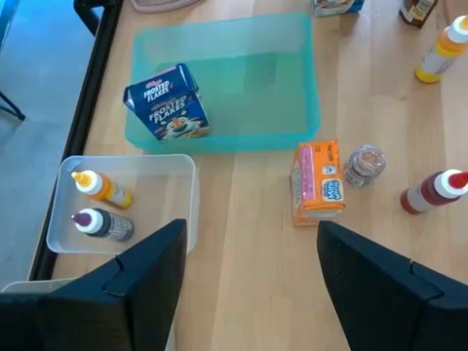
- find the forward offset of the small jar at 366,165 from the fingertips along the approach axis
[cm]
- ~25.9 centimeters
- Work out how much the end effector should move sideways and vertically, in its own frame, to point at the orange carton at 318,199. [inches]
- right: 3.2 inches; down: 2.6 inches
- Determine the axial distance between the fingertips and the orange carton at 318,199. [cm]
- ~18.1 centimeters
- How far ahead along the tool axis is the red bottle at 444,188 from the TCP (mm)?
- ~200 millimeters
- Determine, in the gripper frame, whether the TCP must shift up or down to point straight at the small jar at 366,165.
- down
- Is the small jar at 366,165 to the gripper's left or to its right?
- right
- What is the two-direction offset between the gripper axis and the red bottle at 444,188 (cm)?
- right: 21.5 centimeters; down: 6.3 centimeters
